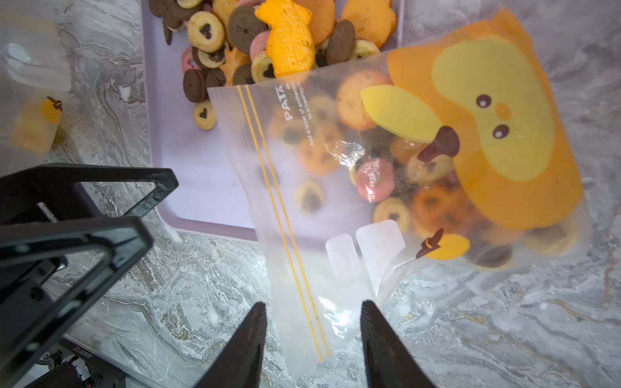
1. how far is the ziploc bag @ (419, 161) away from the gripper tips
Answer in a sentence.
From the fingertips, the distance to the ziploc bag @ (419, 161) comes to 105 millimetres.
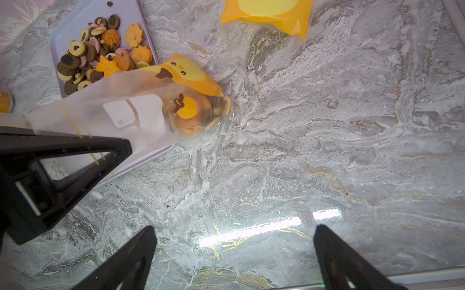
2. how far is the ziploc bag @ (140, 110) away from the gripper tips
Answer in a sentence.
From the fingertips, the distance to the ziploc bag @ (140, 110) comes to 143 millimetres.
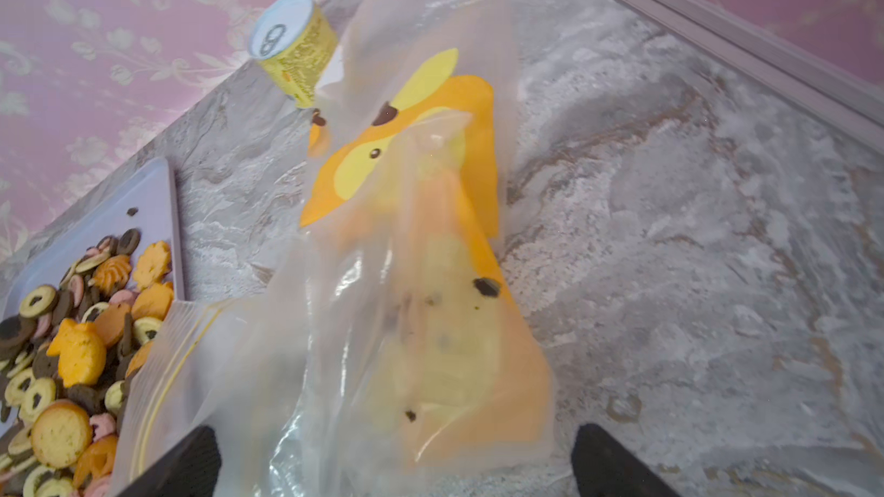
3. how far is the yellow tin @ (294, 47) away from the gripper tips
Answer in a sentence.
From the fingertips, the distance to the yellow tin @ (294, 47) comes to 309 millimetres.
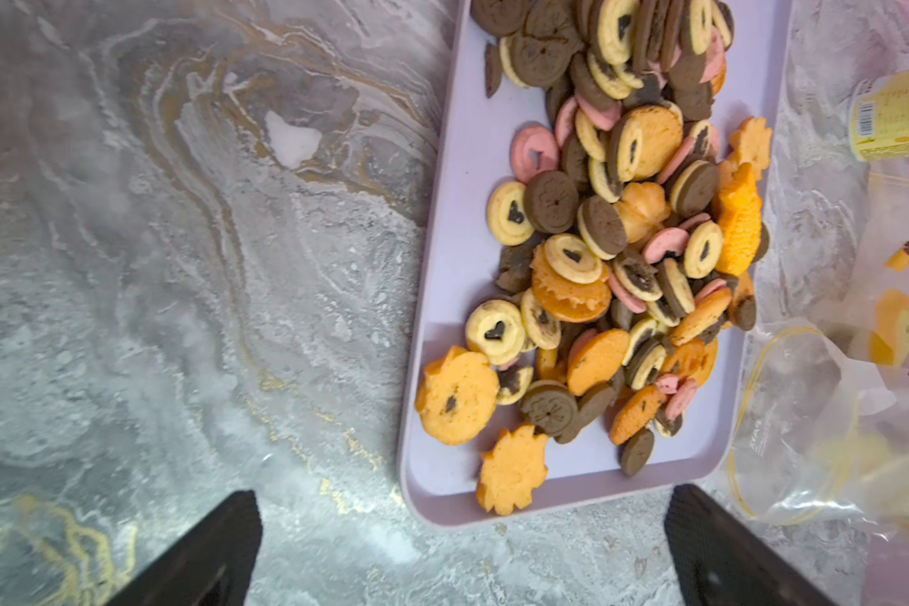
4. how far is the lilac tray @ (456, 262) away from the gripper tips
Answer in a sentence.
From the fingertips, the distance to the lilac tray @ (456, 262) comes to 123 millimetres.
